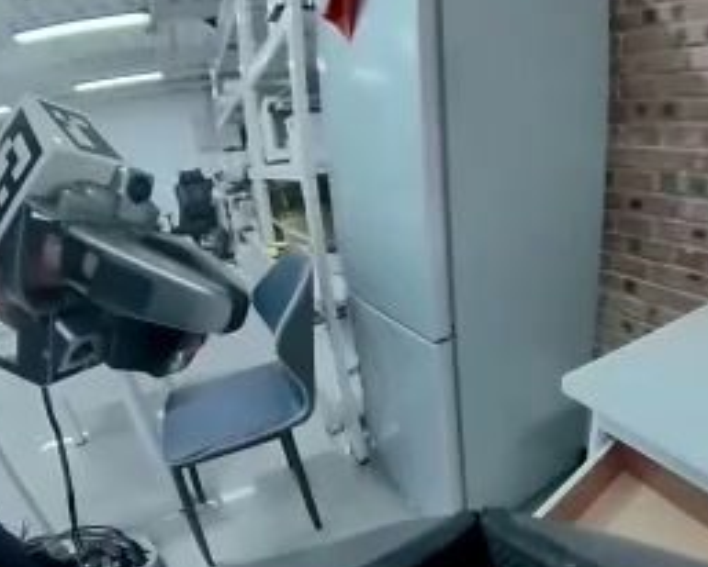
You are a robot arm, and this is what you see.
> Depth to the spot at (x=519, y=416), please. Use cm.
I'd say 96.4 cm.
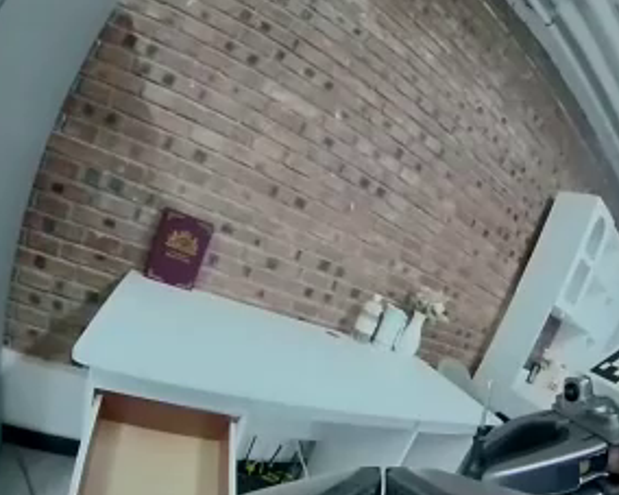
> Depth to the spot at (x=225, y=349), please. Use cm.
I'd say 74.9 cm.
